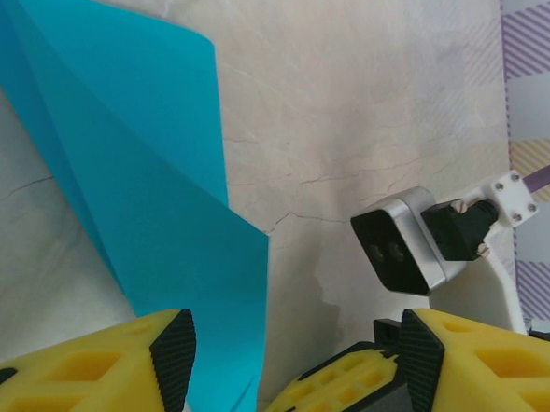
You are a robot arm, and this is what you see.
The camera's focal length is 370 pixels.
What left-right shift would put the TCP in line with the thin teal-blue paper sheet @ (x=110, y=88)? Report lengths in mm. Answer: left by 56 millimetres
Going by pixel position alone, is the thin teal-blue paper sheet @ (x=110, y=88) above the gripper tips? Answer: yes
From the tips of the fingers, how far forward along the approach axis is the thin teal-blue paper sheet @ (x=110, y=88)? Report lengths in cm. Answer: 4.4 centimetres
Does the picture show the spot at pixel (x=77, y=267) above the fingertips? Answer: yes
